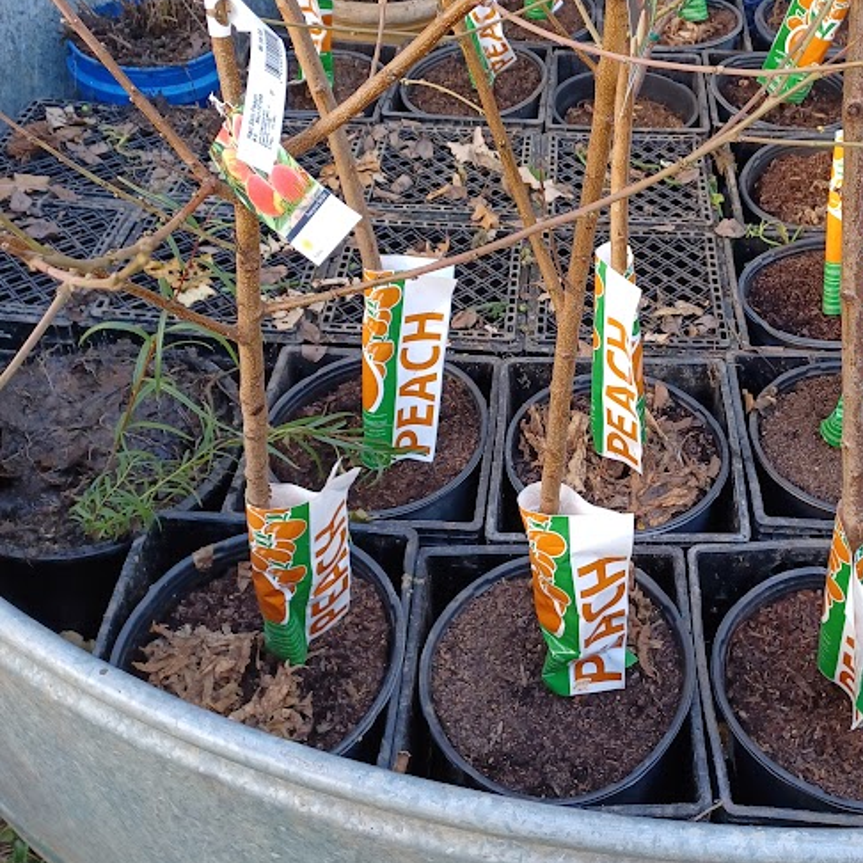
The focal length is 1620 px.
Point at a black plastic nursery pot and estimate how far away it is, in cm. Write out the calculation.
Location: (441, 759)
Endpoints: (409, 627), (704, 752)
Size in pixels = sqrt((704 - 409)**2 + (752 - 627)**2) = 320 px
True size ~ 28.8 cm
Distance = focal length * true size / size in pixels = 1620 * 28.8 / 320 = 145.8 cm
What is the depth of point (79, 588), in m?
1.58
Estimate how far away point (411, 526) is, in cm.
157.8
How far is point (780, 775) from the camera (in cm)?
137.9
